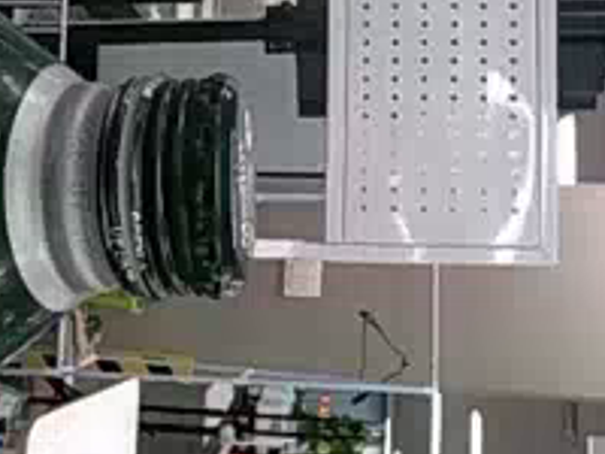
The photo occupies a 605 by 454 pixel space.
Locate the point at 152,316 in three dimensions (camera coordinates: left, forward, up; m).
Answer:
(0.505, 2.185, -0.298)

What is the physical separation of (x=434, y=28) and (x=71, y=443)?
0.912m

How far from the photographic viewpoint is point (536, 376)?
215.7 cm

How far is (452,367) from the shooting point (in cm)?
217.1

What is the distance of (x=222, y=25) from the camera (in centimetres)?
147.6

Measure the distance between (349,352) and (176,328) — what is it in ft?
1.863

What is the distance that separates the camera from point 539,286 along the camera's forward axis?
7.093 feet

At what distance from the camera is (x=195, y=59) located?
89.06 inches

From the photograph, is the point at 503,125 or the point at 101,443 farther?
the point at 101,443

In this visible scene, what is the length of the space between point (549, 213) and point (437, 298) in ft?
5.338

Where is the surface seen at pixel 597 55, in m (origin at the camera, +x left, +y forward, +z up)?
(-0.608, 1.398, 0.357)

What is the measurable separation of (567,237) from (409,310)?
1.804ft

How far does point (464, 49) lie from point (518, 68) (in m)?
0.047

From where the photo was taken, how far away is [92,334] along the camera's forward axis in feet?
6.700

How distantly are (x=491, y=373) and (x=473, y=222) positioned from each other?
175.2 cm

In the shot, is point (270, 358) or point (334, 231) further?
point (270, 358)

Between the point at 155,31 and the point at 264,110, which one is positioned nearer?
the point at 155,31

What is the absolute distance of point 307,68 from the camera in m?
1.517

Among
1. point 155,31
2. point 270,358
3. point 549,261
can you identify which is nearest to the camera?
point 549,261

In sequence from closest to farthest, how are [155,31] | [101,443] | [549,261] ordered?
[549,261] → [101,443] → [155,31]

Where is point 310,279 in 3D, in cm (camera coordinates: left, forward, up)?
(-1.8, 215.8, -16.9)

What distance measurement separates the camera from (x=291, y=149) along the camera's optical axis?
88.39 inches

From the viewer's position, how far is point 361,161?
54.3 cm
